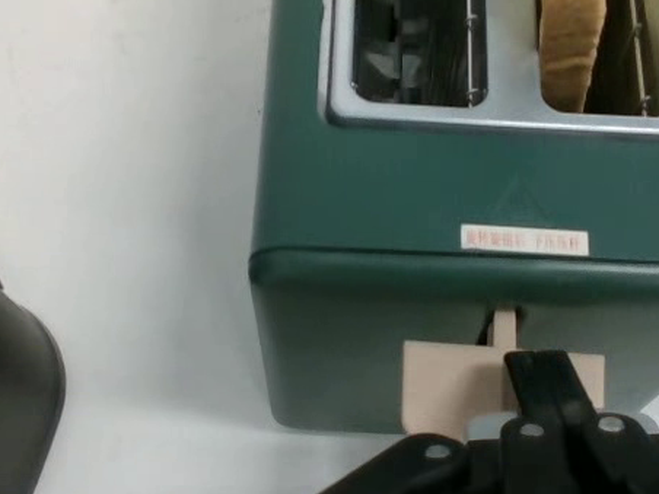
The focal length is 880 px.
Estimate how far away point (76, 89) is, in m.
0.40
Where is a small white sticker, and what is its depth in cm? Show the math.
Location: (524, 241)
Edge pixels: (460, 236), (588, 244)
Size in pixels = √((588 - 460)² + (244 - 236)²) = 128 px
Actual size ≈ 3.0 cm
Distance = focal length × actual size / size in pixels = 880 × 3.0 / 128 = 20.6 cm
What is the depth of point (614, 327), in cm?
22.4
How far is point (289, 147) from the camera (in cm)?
21.3
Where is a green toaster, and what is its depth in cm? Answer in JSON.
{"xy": [511, 184], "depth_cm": 21.3}
